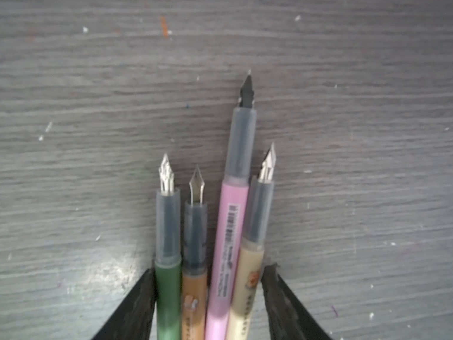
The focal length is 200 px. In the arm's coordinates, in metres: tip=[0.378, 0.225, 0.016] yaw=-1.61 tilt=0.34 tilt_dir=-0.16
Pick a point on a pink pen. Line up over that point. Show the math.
Pink pen: at (243, 126)
Where the gripper would land: (211, 278)
Error right in the picture ~ 0.012 m
Error up in the picture ~ 0.066 m
Picture right, in the arm's axes = (cos(yaw), sin(yaw)) = (cos(-1.61), sin(-1.61)) = (-0.039, -0.999)
Picture up, in the arm's axes = (-sin(yaw), cos(yaw)) = (0.999, -0.039)
Move = error right * picture right + error up * picture up = 0.012 * (-0.039, -0.999) + 0.066 * (0.999, -0.039) = (0.065, -0.015) m
New position = tip + move = (0.378, 0.225) + (0.065, -0.015) = (0.443, 0.210) m
Distance to move = sqrt(0.065**2 + (-0.015)**2) = 0.067 m
Lined up before moving (within 0.02 m)? 0.067 >= 0.02, so no
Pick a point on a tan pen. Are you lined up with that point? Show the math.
Tan pen: at (251, 255)
Where the gripper would land: (211, 278)
Error right in the picture ~ 0.016 m
Error up in the picture ~ 0.015 m
Picture right, in the arm's axes = (cos(yaw), sin(yaw)) = (cos(-1.61), sin(-1.61)) = (-0.039, -0.999)
Picture up, in the arm's axes = (-sin(yaw), cos(yaw)) = (0.999, -0.039)
Move = error right * picture right + error up * picture up = 0.016 * (-0.039, -0.999) + 0.015 * (0.999, -0.039) = (0.014, -0.017) m
New position = tip + move = (0.378, 0.225) + (0.014, -0.017) = (0.392, 0.208) m
Distance to move = sqrt(0.014**2 + (-0.017)**2) = 0.022 m
Lined up (within 0.02 m)? 0.022 >= 0.02, so no
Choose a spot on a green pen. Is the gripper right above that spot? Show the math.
Green pen: at (168, 199)
Where the gripper would land: (211, 278)
Error right in the picture ~ -0.018 m
Error up in the picture ~ 0.038 m
Picture right, in the arm's axes = (cos(yaw), sin(yaw)) = (cos(-1.61), sin(-1.61)) = (-0.039, -0.999)
Picture up, in the arm's axes = (-sin(yaw), cos(yaw)) = (0.999, -0.039)
Move = error right * picture right + error up * picture up = -0.018 * (-0.039, -0.999) + 0.038 * (0.999, -0.039) = (0.039, 0.016) m
New position = tip + move = (0.378, 0.225) + (0.039, 0.016) = (0.417, 0.241) m
Distance to move = sqrt(0.039**2 + 0.016**2) = 0.042 m
Lined up (within 0.02 m)? 0.042 >= 0.02, so no
